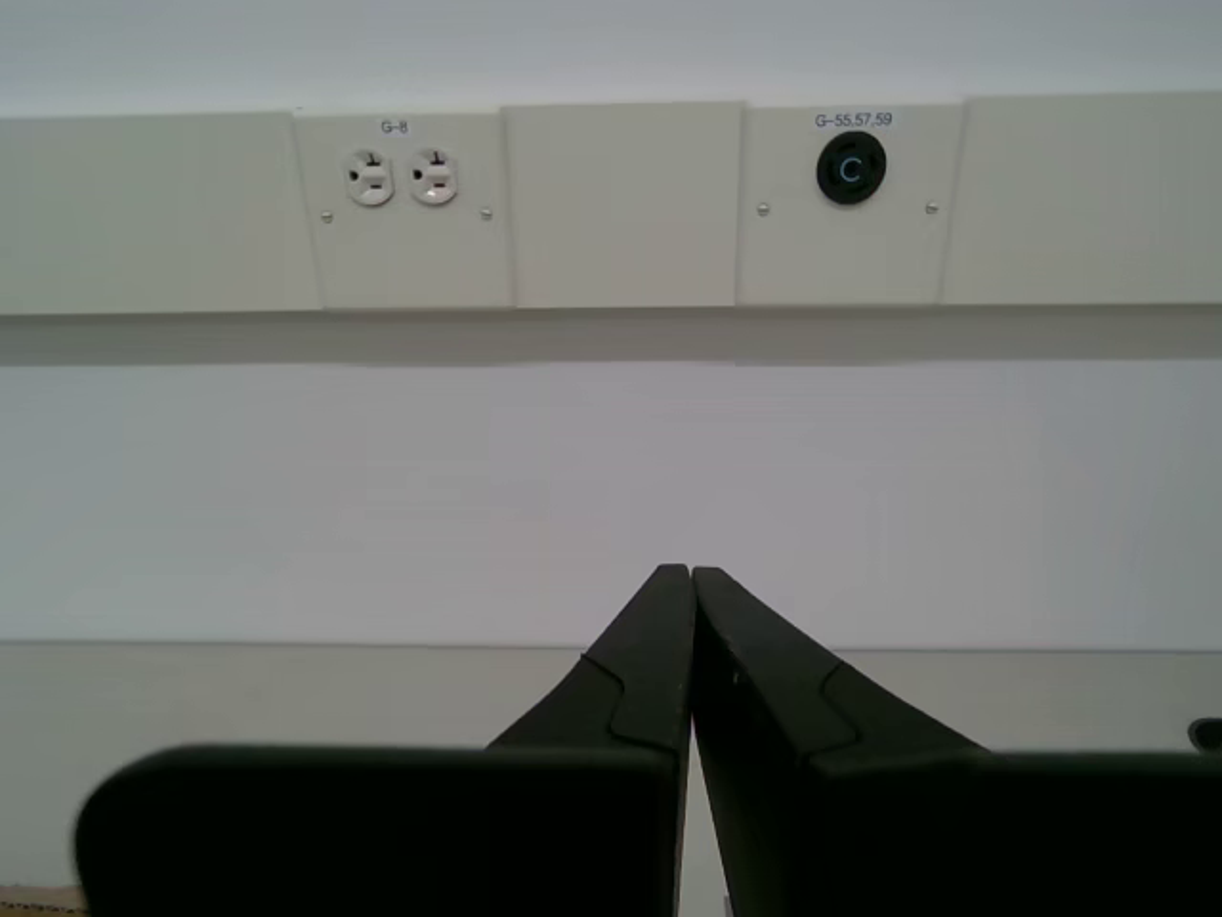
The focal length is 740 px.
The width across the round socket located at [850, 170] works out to 1.6 inches.
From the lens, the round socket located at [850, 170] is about 17.9 inches away.
